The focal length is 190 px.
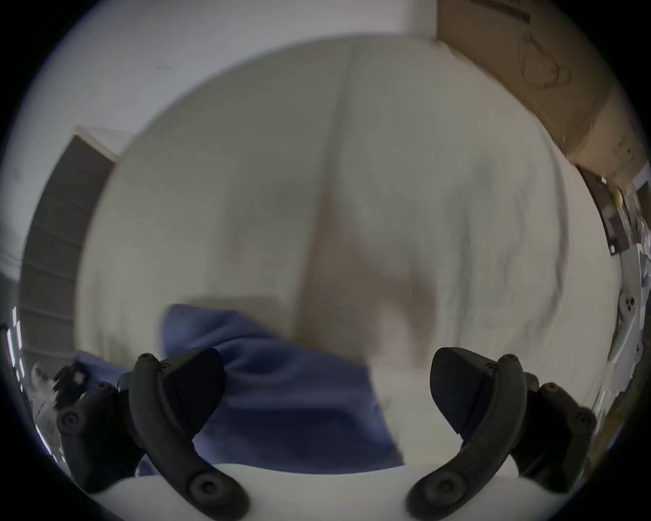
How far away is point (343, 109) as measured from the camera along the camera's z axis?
138 millimetres

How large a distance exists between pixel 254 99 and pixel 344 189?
19.1cm

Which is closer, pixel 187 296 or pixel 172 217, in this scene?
pixel 187 296

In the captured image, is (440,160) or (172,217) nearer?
(440,160)

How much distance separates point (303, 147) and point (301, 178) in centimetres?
3.1

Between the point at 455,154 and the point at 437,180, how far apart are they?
0.115 ft

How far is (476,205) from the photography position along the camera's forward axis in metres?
0.10

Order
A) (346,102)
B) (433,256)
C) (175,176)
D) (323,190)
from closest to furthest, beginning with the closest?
(433,256)
(323,190)
(346,102)
(175,176)

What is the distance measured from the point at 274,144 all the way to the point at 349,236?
10.5 centimetres

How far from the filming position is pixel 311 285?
4.20 inches

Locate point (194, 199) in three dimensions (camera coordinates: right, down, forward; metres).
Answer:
(-0.118, -0.055, 0.142)

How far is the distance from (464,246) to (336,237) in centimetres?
7.7

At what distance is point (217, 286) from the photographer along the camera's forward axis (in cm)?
11.5

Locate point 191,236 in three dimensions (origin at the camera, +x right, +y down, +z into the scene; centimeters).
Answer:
(-10.9, -2.0, 13.2)

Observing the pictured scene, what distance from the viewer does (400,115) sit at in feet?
0.41

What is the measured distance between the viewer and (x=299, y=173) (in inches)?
4.94

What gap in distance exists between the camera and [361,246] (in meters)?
0.10

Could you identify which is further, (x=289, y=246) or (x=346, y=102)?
(x=346, y=102)

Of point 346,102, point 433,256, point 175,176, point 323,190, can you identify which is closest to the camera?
point 433,256

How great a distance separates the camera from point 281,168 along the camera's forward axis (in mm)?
130

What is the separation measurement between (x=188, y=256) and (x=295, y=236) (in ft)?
0.30

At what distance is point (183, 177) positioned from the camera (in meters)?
0.16

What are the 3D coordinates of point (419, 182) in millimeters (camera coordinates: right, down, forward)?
(61, -51, 109)
